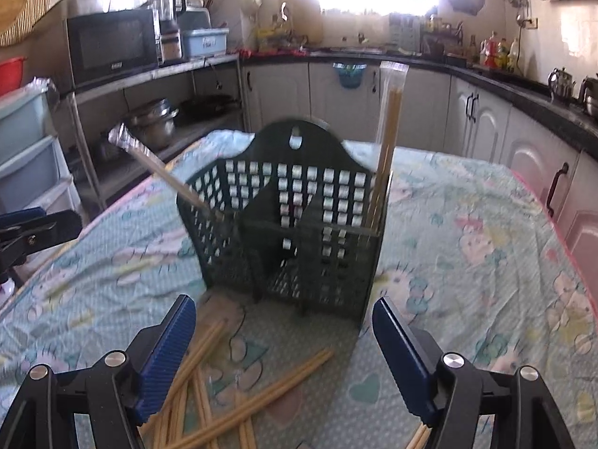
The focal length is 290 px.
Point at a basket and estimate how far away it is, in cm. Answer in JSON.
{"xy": [290, 237], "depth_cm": 22.4}
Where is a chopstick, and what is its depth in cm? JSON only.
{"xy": [190, 442], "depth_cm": 16.5}
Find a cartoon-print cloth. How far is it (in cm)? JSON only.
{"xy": [474, 265], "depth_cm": 29.6}
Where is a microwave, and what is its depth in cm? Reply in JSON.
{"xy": [83, 52], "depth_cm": 64.9}
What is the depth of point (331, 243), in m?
0.212
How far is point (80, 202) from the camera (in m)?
0.863
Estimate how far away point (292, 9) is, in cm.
171.2
